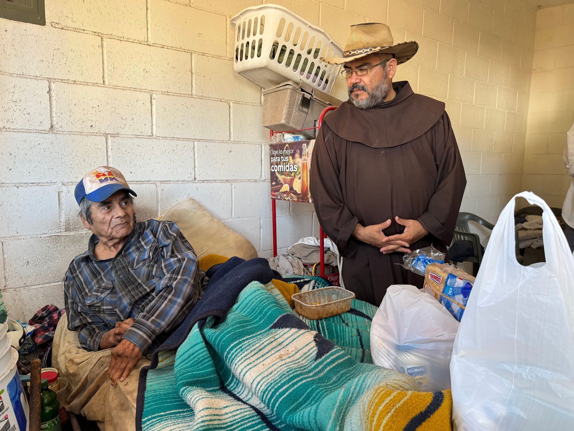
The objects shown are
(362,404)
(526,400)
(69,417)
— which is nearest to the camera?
(526,400)

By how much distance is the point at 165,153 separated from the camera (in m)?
2.19

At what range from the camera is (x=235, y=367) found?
0.91m

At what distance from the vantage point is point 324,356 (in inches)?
34.7

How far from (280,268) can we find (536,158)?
365cm

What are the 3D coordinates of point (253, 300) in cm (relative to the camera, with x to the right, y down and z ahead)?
(-10, 25, 116)

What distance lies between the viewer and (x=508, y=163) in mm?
4353

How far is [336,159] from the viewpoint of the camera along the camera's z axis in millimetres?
1951

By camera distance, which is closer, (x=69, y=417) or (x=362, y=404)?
(x=362, y=404)

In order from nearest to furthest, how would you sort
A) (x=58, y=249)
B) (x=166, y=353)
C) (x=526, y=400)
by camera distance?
1. (x=526, y=400)
2. (x=166, y=353)
3. (x=58, y=249)

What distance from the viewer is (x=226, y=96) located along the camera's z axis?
7.77 ft

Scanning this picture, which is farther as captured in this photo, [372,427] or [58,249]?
[58,249]

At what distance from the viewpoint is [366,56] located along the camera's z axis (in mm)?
1861

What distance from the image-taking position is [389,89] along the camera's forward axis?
76.8 inches

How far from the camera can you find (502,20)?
399 centimetres

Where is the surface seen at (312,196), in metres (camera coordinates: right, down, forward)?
(0.13, -0.10, 1.98)

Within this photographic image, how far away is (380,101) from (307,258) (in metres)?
1.05

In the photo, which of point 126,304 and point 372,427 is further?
point 126,304

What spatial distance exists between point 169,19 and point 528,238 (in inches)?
135

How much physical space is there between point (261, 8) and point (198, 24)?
0.41 metres

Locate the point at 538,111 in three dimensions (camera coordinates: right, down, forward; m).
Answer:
(2.81, -1.16, 4.42)

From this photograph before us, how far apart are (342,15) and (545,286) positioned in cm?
267

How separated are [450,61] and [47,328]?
361 cm
